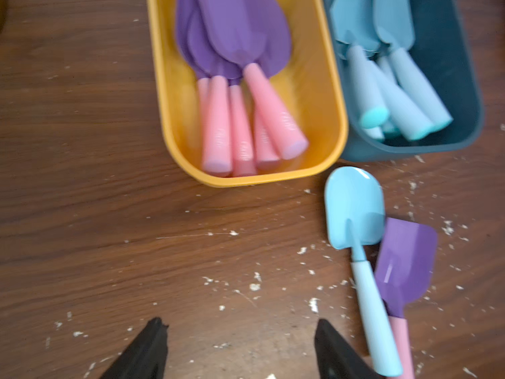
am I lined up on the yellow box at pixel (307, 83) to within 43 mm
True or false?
false
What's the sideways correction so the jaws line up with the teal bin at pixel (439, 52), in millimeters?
right: 260 mm
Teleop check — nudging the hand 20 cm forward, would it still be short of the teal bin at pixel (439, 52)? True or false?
true
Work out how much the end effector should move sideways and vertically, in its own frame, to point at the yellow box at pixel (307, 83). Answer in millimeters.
right: 81 mm; up: 70 mm
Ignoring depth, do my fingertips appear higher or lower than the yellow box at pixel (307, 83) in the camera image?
lower
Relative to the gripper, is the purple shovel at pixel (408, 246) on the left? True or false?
false
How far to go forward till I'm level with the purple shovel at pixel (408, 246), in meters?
0.142 m
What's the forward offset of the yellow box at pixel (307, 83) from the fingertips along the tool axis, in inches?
8.6 in
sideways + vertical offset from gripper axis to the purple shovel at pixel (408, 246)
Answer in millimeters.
right: 199 mm; down: 88 mm
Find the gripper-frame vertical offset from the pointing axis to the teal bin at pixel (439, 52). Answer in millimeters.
up: 101 mm
